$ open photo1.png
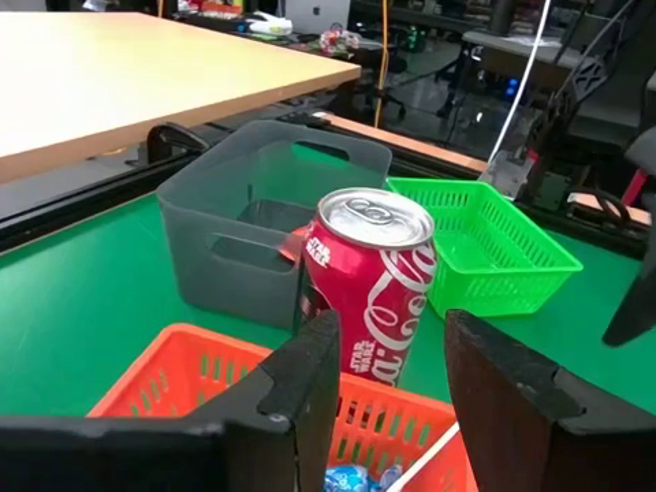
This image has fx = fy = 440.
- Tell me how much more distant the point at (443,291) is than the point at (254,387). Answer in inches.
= 10.2
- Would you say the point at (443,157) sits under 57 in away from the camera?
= Yes
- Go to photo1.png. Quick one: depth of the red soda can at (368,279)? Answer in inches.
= 7.4
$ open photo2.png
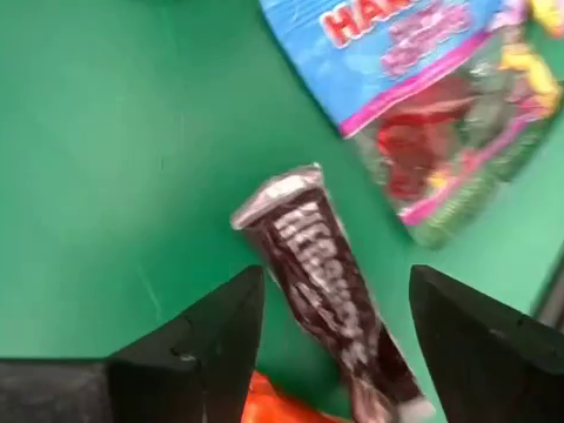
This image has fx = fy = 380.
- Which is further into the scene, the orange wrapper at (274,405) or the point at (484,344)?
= orange wrapper at (274,405)
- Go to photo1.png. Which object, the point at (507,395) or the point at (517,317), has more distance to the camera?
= point at (517,317)
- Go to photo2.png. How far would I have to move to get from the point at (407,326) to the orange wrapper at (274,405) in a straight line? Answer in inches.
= 2.1
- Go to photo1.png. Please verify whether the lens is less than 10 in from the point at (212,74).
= No
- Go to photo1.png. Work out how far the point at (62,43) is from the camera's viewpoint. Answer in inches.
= 33.1
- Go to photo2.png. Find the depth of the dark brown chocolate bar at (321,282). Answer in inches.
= 4.4
